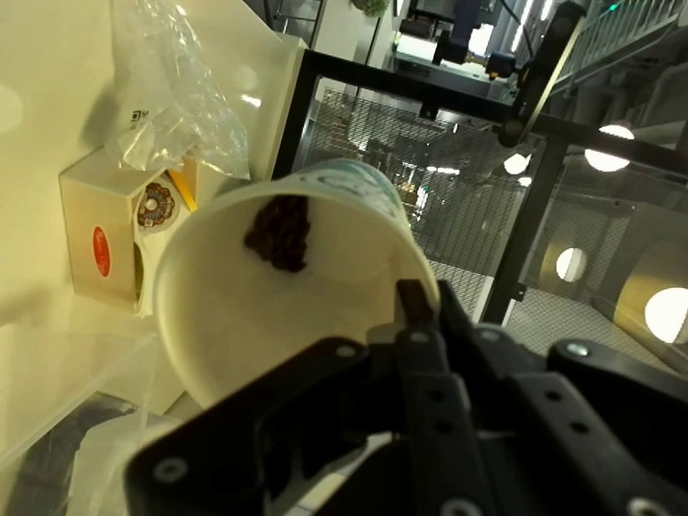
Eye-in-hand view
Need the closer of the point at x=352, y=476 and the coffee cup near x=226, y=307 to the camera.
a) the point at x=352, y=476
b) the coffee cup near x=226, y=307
a) the point at x=352, y=476
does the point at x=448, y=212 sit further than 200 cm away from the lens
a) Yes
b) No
b) No
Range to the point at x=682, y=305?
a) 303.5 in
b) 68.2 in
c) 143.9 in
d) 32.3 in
b) 68.2 in
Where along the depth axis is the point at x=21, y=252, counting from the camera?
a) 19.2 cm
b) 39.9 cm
b) 39.9 cm
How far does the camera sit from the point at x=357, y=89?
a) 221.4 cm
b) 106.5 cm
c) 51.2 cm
b) 106.5 cm
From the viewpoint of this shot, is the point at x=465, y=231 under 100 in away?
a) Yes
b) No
a) Yes
